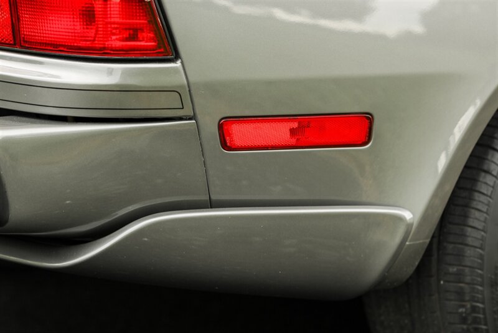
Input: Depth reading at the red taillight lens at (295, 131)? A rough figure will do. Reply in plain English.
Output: Somewhere near 38 inches.
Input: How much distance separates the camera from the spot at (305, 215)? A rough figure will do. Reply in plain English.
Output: It's roughly 39 inches from the lens.
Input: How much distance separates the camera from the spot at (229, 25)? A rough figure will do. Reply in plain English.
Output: I'd estimate 36 inches.
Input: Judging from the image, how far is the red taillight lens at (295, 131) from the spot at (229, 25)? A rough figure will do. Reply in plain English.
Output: They're about 5 inches apart.
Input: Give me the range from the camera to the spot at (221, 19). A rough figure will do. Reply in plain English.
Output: About 36 inches from the camera.
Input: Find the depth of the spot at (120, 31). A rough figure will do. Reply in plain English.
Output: The spot at (120, 31) sits about 37 inches away.
